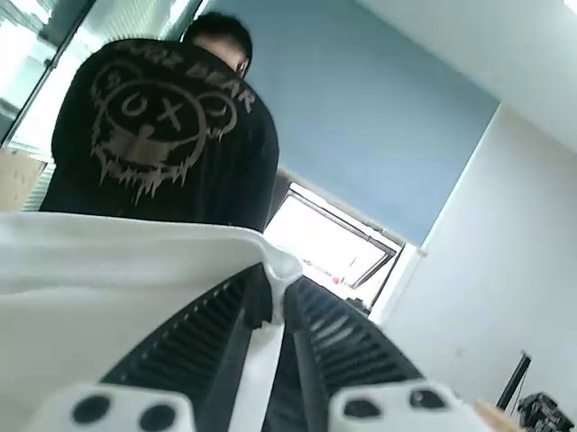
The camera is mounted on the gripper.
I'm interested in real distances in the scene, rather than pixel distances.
> Kindly provide the distance between point 546,175 and point 400,221.
0.99 m
> Kindly provide the distance between point 475,67 and point 410,100.
0.37 m
> Kindly provide the distance between point 90,400 and point 484,83.
2.59 m
> From where the camera is, is point 90,400 the more distant one compared to point 396,306?
no
